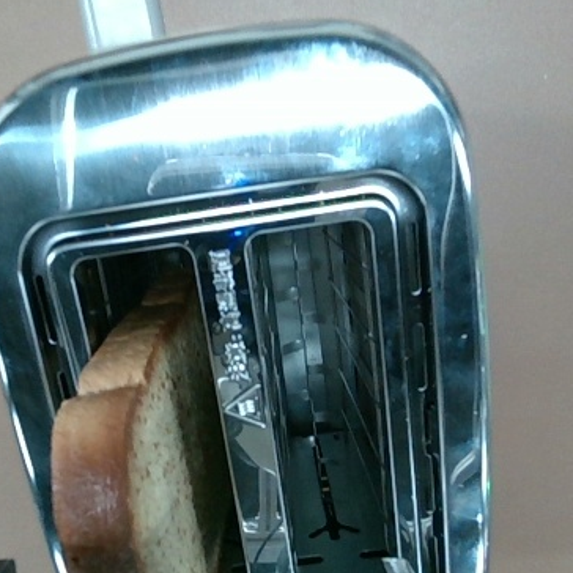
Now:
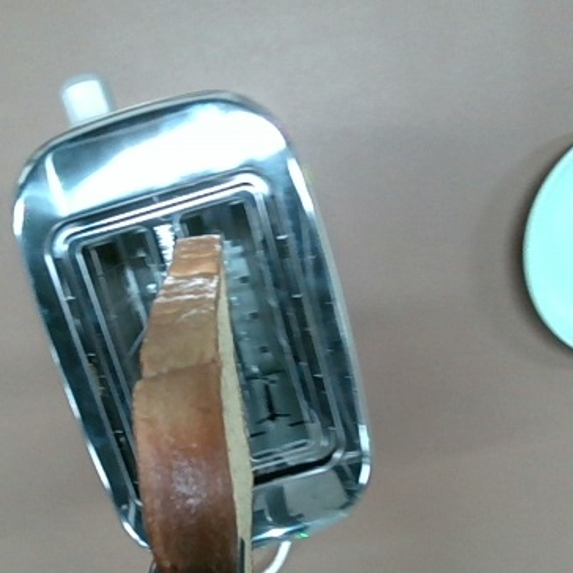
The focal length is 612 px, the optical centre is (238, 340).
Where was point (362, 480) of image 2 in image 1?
out of view
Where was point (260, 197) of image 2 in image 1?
[396, 223]
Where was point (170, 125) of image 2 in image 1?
[262, 72]
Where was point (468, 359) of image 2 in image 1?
out of view
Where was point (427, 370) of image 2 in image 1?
[525, 452]
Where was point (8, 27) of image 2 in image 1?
out of view
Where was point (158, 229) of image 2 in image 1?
[215, 254]
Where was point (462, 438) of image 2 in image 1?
[551, 541]
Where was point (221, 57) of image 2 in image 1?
out of view
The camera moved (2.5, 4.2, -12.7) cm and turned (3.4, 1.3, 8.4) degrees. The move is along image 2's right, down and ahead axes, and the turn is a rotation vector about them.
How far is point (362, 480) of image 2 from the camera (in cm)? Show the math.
Same point in image 1: out of view, so can't triangulate
Depth by eye ≈ 34.5 cm
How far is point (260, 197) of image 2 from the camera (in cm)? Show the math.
Same point in image 1: (396, 223)
Lens distortion: small
Corrected for the turn = (396, 223) rotated by (-3.4, -1.3, -8.4) degrees = (364, 240)
Shift in x = 364 − 260 = 104 px
Pixels from centre = 364 − 238 = 126 px
Depth = (focal length × move right − pixels from centre × move ahead) / shift = (612 × 2.5 − 126 × (-12.7)) / 104 = (1530 − (-1600.2)) / 104 = 3130.2 / 104 = 30.1 cm
